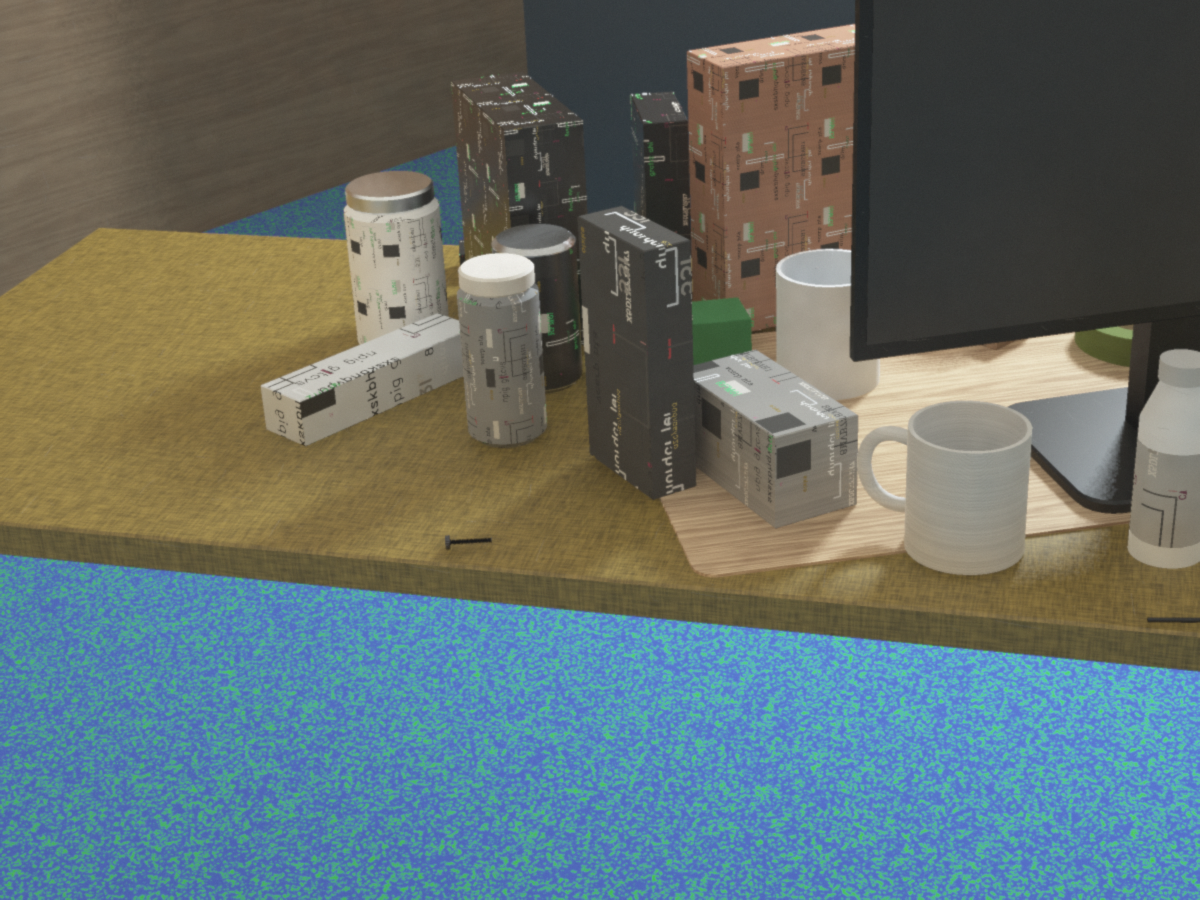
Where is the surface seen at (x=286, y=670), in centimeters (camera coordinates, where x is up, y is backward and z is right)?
(-26.8, -227.5, -38.2)

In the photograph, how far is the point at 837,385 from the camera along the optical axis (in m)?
1.442

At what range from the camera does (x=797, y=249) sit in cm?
156.1

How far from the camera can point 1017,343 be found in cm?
152.9

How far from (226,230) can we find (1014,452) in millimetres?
2802

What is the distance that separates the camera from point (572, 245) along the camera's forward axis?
4.755 ft

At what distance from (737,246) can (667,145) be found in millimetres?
108

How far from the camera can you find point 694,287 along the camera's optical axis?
63.10 inches

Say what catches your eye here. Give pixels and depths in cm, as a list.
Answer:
- jar [394, 251]: 151.8 cm

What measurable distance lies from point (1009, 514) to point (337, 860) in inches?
39.44

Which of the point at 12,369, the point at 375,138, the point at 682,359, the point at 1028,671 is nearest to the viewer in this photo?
the point at 682,359

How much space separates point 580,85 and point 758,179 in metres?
1.501

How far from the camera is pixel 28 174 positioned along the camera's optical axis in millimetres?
3416

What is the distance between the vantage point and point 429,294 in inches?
60.89

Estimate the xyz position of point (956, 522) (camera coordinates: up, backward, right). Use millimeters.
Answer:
(-46, -1186, 226)

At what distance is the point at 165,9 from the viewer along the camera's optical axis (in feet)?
11.606

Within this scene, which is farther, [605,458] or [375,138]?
[375,138]

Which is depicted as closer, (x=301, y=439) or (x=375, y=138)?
(x=301, y=439)
